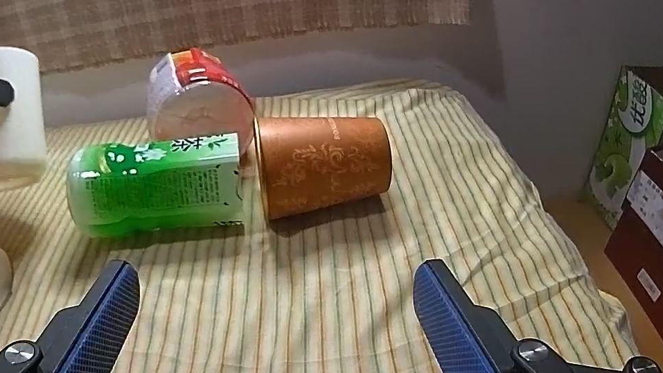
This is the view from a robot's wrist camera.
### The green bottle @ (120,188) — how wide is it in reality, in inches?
2.2in

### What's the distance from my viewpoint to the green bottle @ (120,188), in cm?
Around 25.0cm.

